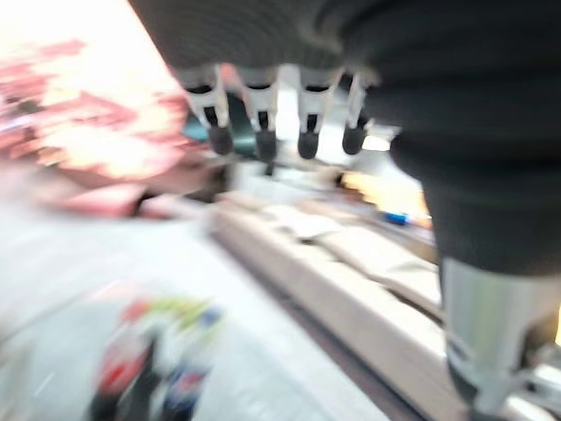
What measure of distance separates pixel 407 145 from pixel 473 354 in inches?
6.48

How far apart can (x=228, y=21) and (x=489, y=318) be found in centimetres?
17.3

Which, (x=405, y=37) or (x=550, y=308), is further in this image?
(x=550, y=308)

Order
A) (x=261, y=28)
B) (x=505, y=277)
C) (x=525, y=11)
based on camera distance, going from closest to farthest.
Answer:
(x=525, y=11) → (x=261, y=28) → (x=505, y=277)

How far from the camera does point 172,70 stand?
0.078 m

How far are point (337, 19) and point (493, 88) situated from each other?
0.029 meters

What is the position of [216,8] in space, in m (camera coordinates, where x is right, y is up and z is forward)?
(-0.013, 0.042, 0.064)

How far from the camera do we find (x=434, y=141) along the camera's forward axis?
0.065 m

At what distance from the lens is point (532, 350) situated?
160mm

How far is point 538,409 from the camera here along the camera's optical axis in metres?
0.205

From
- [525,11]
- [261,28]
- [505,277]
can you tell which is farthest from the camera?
[505,277]

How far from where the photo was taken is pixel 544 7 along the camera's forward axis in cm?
4.2

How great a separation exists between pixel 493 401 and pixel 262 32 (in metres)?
0.244

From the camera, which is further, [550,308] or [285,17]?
[550,308]

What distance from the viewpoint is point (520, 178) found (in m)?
0.060

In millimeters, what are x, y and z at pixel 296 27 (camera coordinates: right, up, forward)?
(3, 38, 63)

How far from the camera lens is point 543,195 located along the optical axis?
6.0cm

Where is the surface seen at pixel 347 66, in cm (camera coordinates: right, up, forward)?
(1.4, 3.0, 6.3)

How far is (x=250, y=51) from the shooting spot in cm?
6.9

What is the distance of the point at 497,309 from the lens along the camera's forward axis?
0.469 ft

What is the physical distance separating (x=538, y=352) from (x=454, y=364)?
47mm

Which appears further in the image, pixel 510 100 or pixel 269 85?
pixel 269 85

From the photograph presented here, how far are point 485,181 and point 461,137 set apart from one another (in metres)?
0.012
